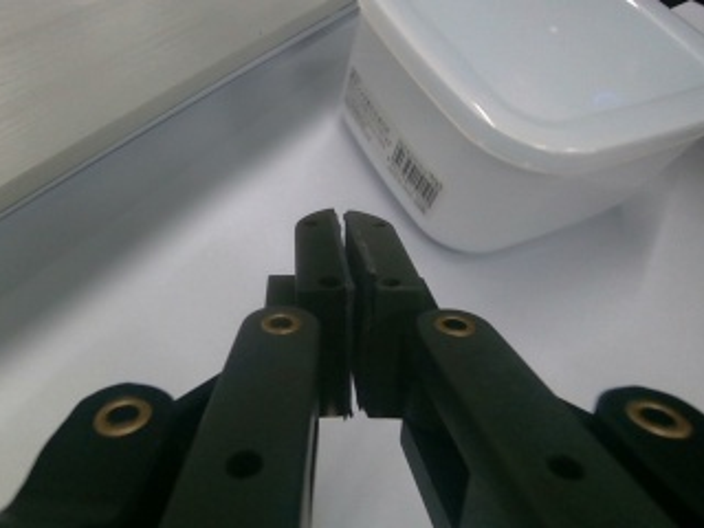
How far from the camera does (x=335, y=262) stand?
96mm

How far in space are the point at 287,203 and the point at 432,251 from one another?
0.062 metres

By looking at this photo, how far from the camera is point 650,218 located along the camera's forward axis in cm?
24.0

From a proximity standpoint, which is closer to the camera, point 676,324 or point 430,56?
point 430,56

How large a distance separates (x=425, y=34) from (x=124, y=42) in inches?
5.04

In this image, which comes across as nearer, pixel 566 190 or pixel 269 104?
pixel 566 190

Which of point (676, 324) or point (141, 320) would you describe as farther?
point (676, 324)

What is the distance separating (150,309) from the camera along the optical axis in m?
0.155

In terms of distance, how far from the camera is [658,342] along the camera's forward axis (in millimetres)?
200

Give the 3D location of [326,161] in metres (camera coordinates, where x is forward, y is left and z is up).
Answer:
(0.210, 0.012, 0.045)

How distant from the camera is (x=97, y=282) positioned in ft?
0.508

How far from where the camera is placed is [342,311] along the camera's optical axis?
8.7cm

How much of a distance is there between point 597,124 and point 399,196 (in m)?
0.073

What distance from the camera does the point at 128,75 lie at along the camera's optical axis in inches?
7.31

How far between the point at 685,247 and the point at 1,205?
28.5cm

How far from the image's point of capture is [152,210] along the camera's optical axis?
175 millimetres

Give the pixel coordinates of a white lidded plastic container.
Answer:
(546, 100)

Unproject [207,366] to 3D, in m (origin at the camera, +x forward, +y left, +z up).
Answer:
(0.150, 0.046, -0.033)
